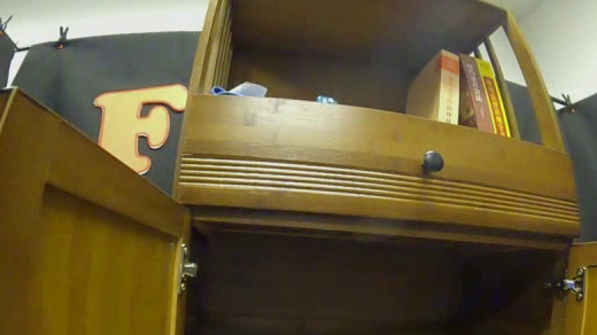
Compared with the dark knob @ (433, 162), the spot at (382, 290) is farther from the lens by 0.287 meters.
The spot at (26, 49) sits 1.021 meters from the camera.
Measured in 3D, the distance from the dark knob @ (433, 162) to the wooden shoe cabinet @ (375, 174) is 0.072 meters.
Comparing how far the wooden shoe cabinet @ (375, 174) and the spot at (63, 289) are from the camera, the nearer is the spot at (63, 289).
